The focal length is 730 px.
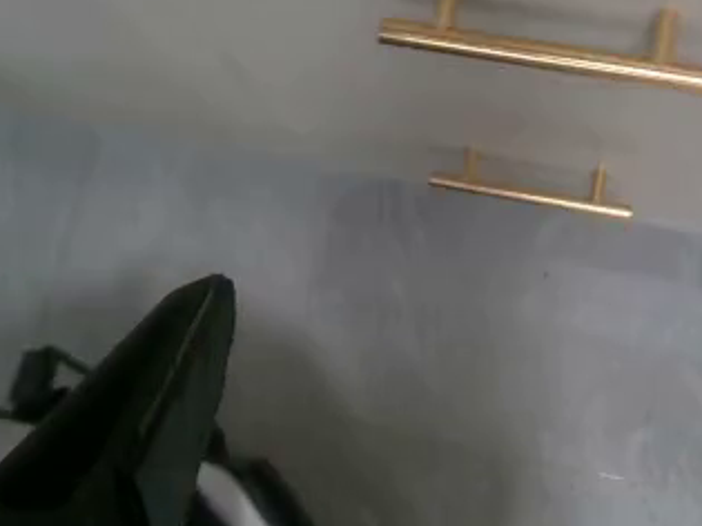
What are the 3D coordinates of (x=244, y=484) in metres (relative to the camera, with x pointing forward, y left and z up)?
(0.512, 0.072, -0.153)

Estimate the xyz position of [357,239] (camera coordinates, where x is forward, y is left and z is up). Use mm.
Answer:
(725, -9, 22)

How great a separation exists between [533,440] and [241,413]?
0.28m

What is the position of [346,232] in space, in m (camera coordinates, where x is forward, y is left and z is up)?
(0.728, 0.002, 0.029)

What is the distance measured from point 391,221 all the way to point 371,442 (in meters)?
0.21

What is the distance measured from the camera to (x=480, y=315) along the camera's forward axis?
2.243ft

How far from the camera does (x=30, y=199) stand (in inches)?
32.02

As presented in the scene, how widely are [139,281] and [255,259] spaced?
12.1 cm

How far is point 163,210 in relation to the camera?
0.78 meters

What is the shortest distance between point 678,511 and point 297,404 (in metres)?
0.37

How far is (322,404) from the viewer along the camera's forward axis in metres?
0.71

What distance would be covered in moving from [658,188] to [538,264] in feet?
0.77

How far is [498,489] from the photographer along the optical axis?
65.5 centimetres

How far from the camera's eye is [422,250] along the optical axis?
0.71 m

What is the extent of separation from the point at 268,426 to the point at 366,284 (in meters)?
0.17

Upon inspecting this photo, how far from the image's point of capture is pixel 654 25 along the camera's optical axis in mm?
272

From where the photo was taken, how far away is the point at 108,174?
0.80 metres

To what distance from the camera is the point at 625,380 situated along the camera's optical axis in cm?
64.4
